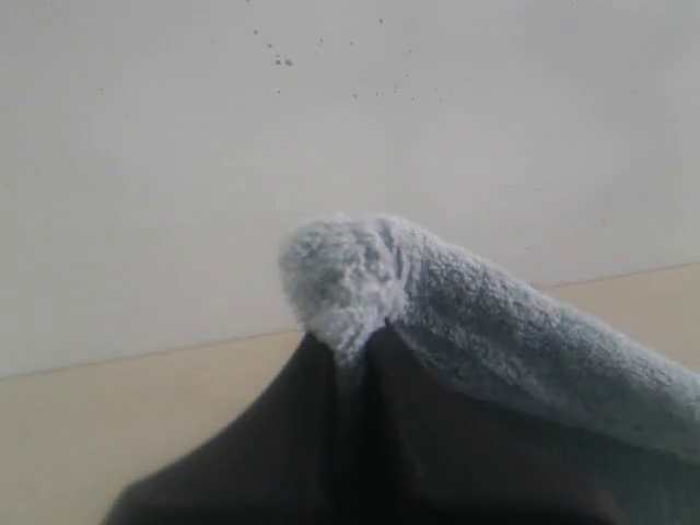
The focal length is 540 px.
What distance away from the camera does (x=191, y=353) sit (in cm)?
62.8

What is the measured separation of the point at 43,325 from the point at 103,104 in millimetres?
264

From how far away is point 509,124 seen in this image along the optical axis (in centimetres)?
57.1

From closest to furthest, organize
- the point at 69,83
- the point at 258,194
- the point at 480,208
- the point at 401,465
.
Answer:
the point at 401,465
the point at 69,83
the point at 258,194
the point at 480,208

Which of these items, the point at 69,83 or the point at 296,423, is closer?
the point at 296,423

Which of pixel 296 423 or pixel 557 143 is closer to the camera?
pixel 296 423

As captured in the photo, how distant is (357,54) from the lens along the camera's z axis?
502mm

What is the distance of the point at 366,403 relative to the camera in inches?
3.91

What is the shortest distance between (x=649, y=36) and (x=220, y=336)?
1.859 feet

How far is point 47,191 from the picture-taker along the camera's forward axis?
0.512m

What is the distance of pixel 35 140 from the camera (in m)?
0.485

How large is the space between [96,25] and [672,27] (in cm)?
54.5

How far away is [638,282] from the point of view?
70.9 centimetres

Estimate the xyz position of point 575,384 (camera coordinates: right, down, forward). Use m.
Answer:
(0.065, 0.042, 0.155)

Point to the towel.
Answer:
(361,268)

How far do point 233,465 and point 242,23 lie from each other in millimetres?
465

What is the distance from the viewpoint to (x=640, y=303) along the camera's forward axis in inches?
26.40

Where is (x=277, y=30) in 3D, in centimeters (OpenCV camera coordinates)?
(-6.2, -18.3, 47.7)
